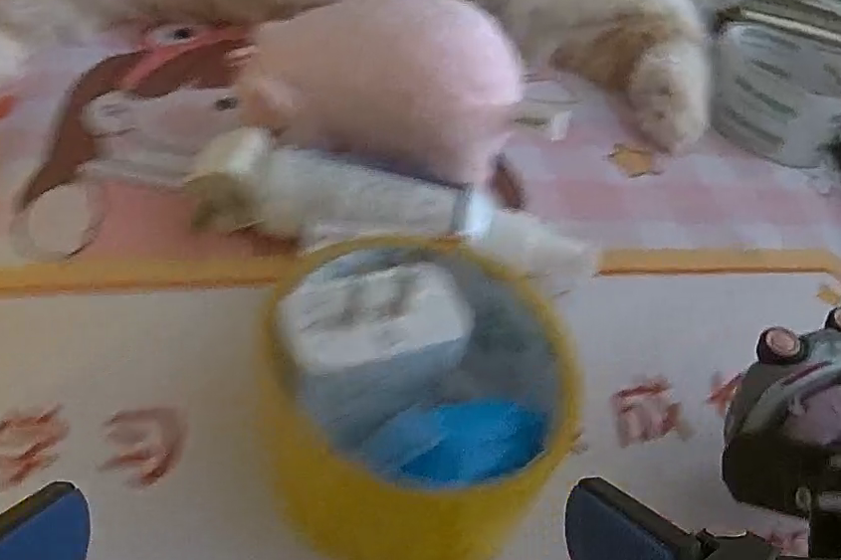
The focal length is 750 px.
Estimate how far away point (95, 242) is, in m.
0.268
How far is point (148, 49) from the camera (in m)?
0.372
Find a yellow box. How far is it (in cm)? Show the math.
Location: (379, 525)
Edges: (263, 407), (578, 407)
Span in pixels = 578 − 263 = 315 px
Real span ≈ 7.7 cm
Depth = focal length × real span ÷ span in pixels = 750 × 7.7 ÷ 315 = 18.3 cm
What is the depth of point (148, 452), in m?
0.208
